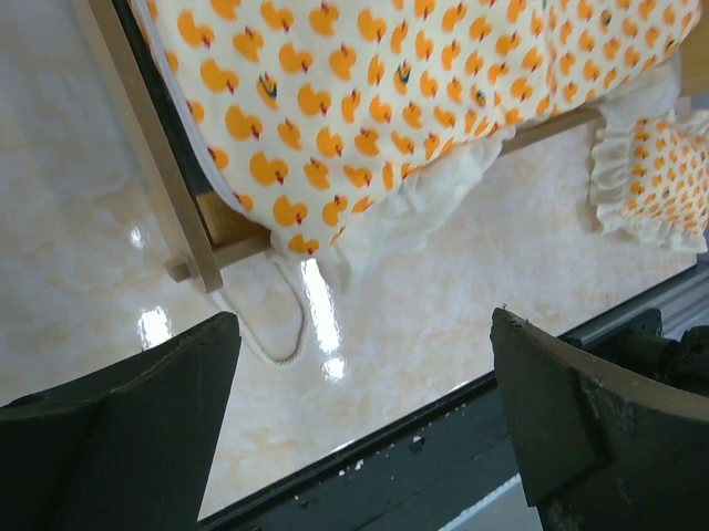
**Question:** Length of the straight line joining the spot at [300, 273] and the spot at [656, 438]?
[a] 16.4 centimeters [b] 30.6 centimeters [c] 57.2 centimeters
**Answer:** [b]

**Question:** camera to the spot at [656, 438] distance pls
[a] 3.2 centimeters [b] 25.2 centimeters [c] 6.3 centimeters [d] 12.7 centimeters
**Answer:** [c]

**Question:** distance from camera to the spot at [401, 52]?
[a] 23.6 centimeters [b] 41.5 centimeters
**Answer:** [a]

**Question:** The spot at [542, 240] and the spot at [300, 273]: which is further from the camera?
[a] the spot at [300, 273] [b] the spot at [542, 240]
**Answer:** [b]

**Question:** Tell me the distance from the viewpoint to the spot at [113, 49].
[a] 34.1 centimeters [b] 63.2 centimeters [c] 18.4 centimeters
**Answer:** [c]

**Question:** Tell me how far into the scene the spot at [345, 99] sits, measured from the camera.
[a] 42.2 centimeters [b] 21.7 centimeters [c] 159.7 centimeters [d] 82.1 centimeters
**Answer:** [b]

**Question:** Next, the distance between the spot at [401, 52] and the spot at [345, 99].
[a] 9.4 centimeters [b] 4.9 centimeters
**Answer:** [b]

